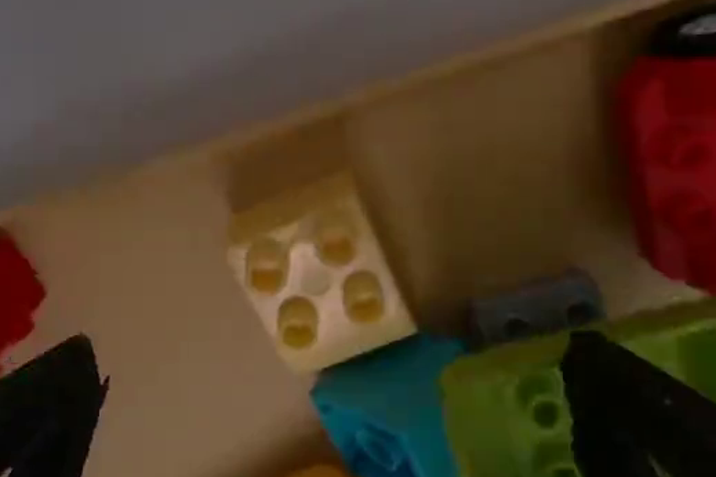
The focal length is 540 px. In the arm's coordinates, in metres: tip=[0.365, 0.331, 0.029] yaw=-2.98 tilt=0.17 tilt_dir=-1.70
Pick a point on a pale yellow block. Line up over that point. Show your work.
Pale yellow block: pixel (317, 272)
Spot straight below the gripper: (327, 282)
Gap right in the picture: about -0.002 m
Gap up in the picture: about 0.002 m
Picture right, in the arm's axes = (cos(yaw), sin(yaw)) = (cos(-2.98), sin(-2.98)) = (-0.987, -0.161)
Picture up, in the arm's axes = (-sin(yaw), cos(yaw)) = (0.161, -0.987)
Move = gap right * picture right + gap up * picture up = -0.002 * (-0.987, -0.161) + 0.002 * (0.161, -0.987) = (0.002, -0.002) m
New position = tip + move = (0.365, 0.331) + (0.002, -0.002) = (0.367, 0.329) m
Length of the move = sqrt(0.002^2 + (-0.002)^2) = 0.003 m
Lined up before the move (within 0.02 m)? 0.003 < 0.02, so yes
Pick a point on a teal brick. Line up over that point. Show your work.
Teal brick: pixel (389, 419)
Spot straight below the gripper: (327, 282)
Gap right in the picture: about 0.014 m
Gap up in the picture: about -0.032 m
Picture right, in the arm's axes = (cos(yaw), sin(yaw)) = (cos(-2.98), sin(-2.98)) = (-0.987, -0.161)
Picture up, in the arm's axes = (-sin(yaw), cos(yaw)) = (0.161, -0.987)
Move = gap right * picture right + gap up * picture up = 0.014 * (-0.987, -0.161) + (-0.032) * (0.161, -0.987) = (-0.019, 0.029) m
New position = tip + move = (0.365, 0.331) + (-0.019, 0.029) = (0.346, 0.360) m
Length of the move = sqrt((-0.019)^2 + 0.029^2) = 0.035 m
Lined up before the move (within 0.02 m)? 0.035 >= 0.02, so no
